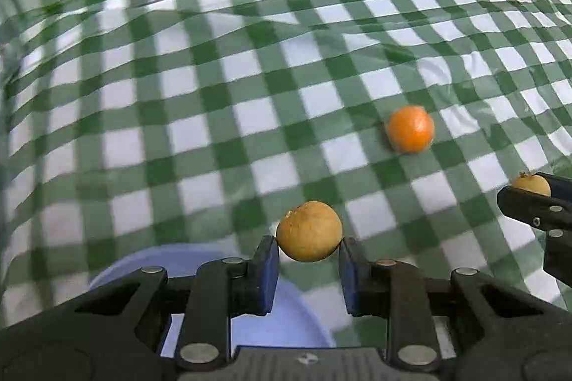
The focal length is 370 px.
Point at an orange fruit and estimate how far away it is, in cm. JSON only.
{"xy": [410, 127], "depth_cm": 29.1}
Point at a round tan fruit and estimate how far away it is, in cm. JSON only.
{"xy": [311, 231], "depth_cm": 14.2}
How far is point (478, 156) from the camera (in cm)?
31.4
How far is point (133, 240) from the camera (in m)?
0.256
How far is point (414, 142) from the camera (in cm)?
29.4
